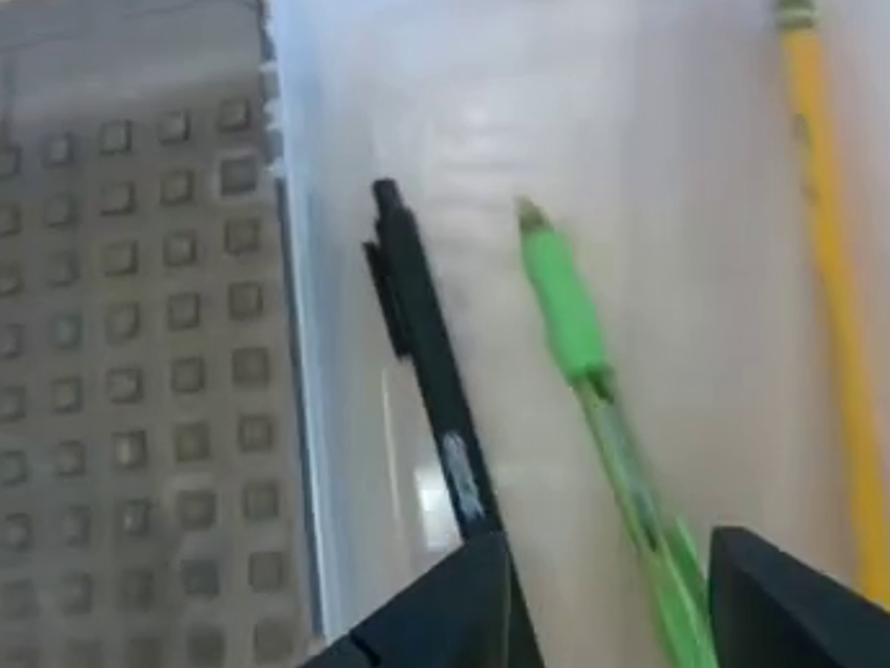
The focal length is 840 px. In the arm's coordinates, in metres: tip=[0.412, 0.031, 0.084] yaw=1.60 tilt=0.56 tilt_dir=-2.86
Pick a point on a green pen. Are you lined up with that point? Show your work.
Green pen: pixel (607, 457)
Spot straight below the gripper: (639, 579)
Error right in the picture ≈ -0.005 m
Error up in the picture ≈ 0.026 m
Picture right, in the arm's axes = (cos(yaw), sin(yaw)) = (cos(1.60), sin(1.60)) = (-0.029, 1.000)
Picture up, in the arm's axes = (-sin(yaw), cos(yaw)) = (-1.000, -0.029)
Move = error right × picture right + error up × picture up = -0.005 × (-0.029, 1.000) + 0.026 × (-1.000, -0.029) = (-0.026, -0.006) m
Goal = tip + move = (0.412, 0.031) + (-0.026, -0.006) = (0.386, 0.025) m
Distance to move = √((-0.026)² + (-0.006)²) = 0.027 m
Lined up (within 0.02 m)? 0.027 ≥ 0.02, so no
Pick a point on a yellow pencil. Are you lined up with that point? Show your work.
Yellow pencil: pixel (826, 261)
Spot straight below the gripper: (639, 579)
Error right in the picture ≈ 0.044 m
Error up in the picture ≈ 0.069 m
Picture right, in the arm's axes = (cos(yaw), sin(yaw)) = (cos(1.60), sin(1.60)) = (-0.029, 1.000)
Picture up, in the arm's axes = (-sin(yaw), cos(yaw)) = (-1.000, -0.029)
Move = error right × picture right + error up × picture up = 0.044 × (-0.029, 1.000) + 0.069 × (-1.000, -0.029) = (-0.070, 0.042) m
Goal = tip + move = (0.412, 0.031) + (-0.070, 0.042) = (0.342, 0.073) m
Distance to move = √((-0.070)² + 0.042²) = 0.082 m
Lined up (within 0.02 m)? 0.082 ≥ 0.02, so no
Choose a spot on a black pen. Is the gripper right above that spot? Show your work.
Black pen: pixel (455, 457)
Spot straight below the gripper: (639, 579)
Error right in the picture ≈ -0.039 m
Error up in the picture ≈ 0.026 m
Picture right, in the arm's axes = (cos(yaw), sin(yaw)) = (cos(1.60), sin(1.60)) = (-0.029, 1.000)
Picture up, in the arm's axes = (-sin(yaw), cos(yaw)) = (-1.000, -0.029)
Move = error right × picture right + error up × picture up = -0.039 × (-0.029, 1.000) + 0.026 × (-1.000, -0.029) = (-0.025, -0.040) m
Goal = tip + move = (0.412, 0.031) + (-0.025, -0.040) = (0.387, -0.009) m
Distance to move = √((-0.025)² + (-0.040)²) = 0.047 m
Lined up (within 0.02 m)? 0.047 ≥ 0.02, so no
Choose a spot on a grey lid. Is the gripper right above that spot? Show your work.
Grey lid: pixel (68, 315)
Spot straight below the gripper: (639, 579)
Error right in the picture ≈ -0.146 m
Error up in the picture ≈ 0.068 m
Picture right, in the arm's axes = (cos(yaw), sin(yaw)) = (cos(1.60), sin(1.60)) = (-0.029, 1.000)
Picture up, in the arm's axes = (-sin(yaw), cos(yaw)) = (-1.000, -0.029)
Move = error right × picture right + error up × picture up = -0.146 × (-0.029, 1.000) + 0.068 × (-1.000, -0.029) = (-0.064, -0.148) m
Goal = tip + move = (0.412, 0.031) + (-0.064, -0.148) = (0.348, -0.117) m
Distance to move = √((-0.064)² + (-0.148)²) = 0.161 m
Lined up (within 0.02 m)? 0.161 ≥ 0.02, so no
